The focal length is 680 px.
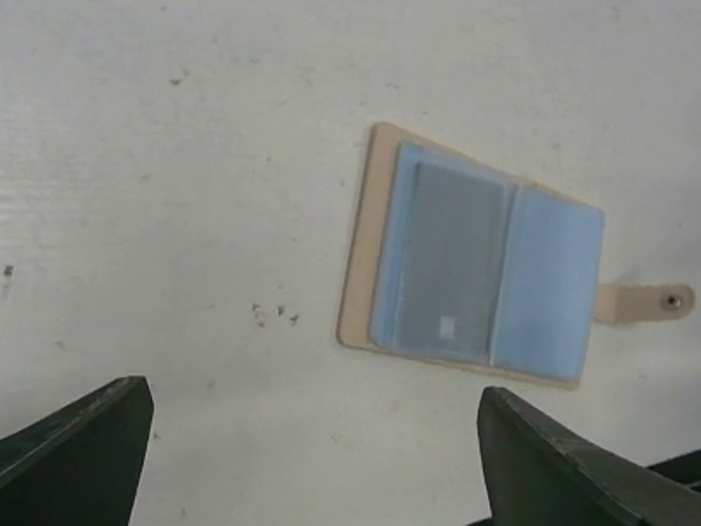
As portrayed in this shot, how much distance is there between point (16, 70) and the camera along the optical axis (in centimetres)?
24.4

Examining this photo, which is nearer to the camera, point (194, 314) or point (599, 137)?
point (194, 314)

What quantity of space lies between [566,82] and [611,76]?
1.53 inches

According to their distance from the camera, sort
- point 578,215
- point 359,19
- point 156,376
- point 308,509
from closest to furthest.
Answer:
1. point 156,376
2. point 308,509
3. point 359,19
4. point 578,215

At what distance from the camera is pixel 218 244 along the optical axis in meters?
0.279

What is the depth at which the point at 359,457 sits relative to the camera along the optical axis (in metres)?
0.307

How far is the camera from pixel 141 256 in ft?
0.862

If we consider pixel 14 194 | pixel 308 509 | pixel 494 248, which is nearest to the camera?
pixel 14 194

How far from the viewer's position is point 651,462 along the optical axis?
41.3 centimetres

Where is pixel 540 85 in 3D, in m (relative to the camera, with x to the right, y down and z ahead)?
(0.103, -0.095, 0.379)

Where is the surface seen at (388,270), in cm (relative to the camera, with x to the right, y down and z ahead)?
(1.8, 0.4, 31.6)

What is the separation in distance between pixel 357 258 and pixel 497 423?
0.187 m

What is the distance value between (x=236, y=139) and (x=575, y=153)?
7.96 inches

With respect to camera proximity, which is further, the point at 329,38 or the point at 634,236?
the point at 634,236

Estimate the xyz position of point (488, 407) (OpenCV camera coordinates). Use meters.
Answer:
(0.028, 0.030, 0.139)

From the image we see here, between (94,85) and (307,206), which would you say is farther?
(307,206)

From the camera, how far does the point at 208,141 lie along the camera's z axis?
0.918 ft

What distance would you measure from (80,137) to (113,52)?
3.6 centimetres

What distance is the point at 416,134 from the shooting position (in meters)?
0.332

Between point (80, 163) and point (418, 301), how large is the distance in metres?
0.158

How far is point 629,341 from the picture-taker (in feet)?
1.332

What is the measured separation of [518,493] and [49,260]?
195mm

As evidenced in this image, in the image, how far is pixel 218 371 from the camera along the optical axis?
0.905ft
